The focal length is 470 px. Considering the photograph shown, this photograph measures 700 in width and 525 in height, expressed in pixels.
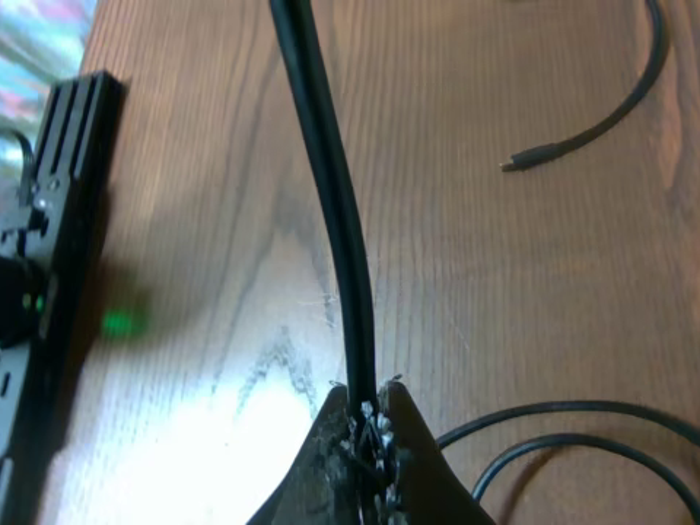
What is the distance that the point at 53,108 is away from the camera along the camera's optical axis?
410 millimetres

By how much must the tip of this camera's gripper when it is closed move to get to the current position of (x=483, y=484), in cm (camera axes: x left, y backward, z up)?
(-6.1, -12.8, -7.1)

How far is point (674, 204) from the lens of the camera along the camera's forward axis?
235 mm

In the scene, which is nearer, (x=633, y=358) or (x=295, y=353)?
(x=633, y=358)

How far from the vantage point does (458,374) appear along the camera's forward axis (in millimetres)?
244

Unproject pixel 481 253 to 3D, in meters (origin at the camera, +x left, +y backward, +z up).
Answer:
(-0.073, -0.261, 0.005)

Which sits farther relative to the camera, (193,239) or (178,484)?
(193,239)

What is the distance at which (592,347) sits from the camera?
22.7 centimetres

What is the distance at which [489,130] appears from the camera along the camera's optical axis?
283 mm

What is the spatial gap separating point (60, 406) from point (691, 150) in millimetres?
416

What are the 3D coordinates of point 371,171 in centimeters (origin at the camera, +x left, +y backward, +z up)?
(-1.4, -30.2, 5.8)

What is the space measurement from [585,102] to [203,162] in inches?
10.24

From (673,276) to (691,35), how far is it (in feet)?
0.47

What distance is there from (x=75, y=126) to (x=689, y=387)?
0.45 meters

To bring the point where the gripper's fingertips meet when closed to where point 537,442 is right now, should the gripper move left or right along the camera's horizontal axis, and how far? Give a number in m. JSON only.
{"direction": "right", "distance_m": 0.087}

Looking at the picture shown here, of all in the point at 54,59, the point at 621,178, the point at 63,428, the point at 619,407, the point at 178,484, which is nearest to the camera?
the point at 619,407

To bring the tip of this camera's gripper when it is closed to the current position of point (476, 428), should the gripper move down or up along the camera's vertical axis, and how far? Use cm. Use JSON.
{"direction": "down", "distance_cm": 4.8}

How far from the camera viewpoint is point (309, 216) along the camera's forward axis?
0.31 meters

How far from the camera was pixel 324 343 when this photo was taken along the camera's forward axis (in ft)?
0.90

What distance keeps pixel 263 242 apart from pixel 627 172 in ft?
0.71

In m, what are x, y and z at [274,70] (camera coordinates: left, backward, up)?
(0.057, -0.360, 0.146)

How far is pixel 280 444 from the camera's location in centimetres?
26.5

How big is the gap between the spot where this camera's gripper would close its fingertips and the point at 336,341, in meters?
0.18

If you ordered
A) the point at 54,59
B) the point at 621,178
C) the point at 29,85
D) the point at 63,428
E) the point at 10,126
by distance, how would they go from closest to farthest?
1. the point at 621,178
2. the point at 63,428
3. the point at 54,59
4. the point at 29,85
5. the point at 10,126

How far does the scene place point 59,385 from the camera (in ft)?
1.09

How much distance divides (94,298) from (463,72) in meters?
0.30

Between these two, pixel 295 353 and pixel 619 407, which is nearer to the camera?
pixel 619 407
